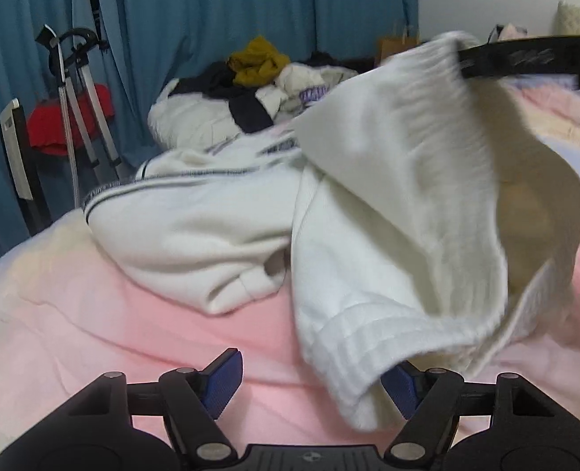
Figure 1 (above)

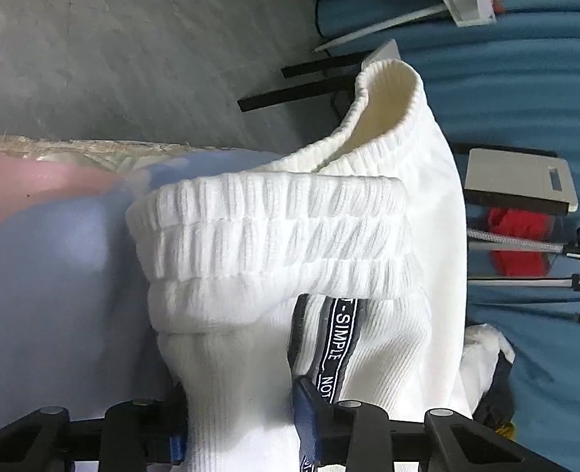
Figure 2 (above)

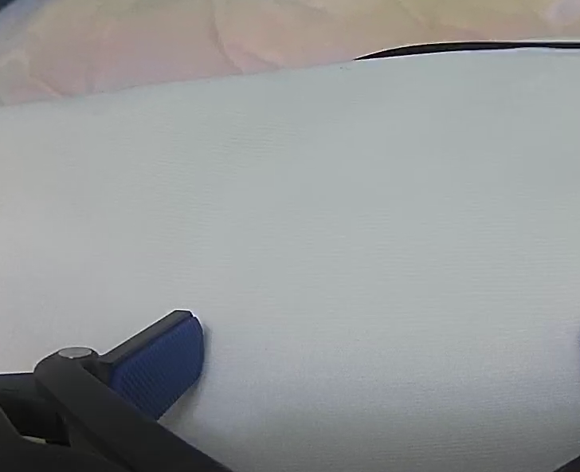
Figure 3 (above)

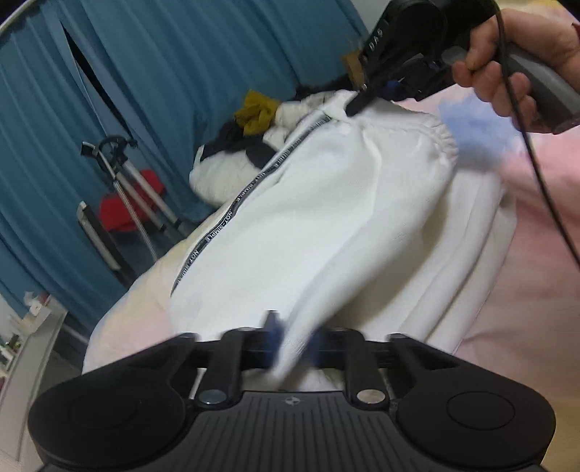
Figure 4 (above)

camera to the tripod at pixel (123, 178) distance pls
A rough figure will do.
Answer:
110 cm.
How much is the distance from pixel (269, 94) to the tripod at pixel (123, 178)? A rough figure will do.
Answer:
90 cm.
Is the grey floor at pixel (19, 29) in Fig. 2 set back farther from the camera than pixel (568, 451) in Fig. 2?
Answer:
No.
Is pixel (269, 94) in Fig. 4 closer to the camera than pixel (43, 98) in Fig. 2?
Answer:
No.
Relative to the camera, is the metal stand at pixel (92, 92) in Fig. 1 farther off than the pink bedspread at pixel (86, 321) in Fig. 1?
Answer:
Yes.
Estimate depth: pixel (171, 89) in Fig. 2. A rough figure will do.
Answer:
103 cm.
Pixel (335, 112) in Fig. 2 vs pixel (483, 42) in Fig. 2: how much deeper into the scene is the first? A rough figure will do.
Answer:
36 cm.
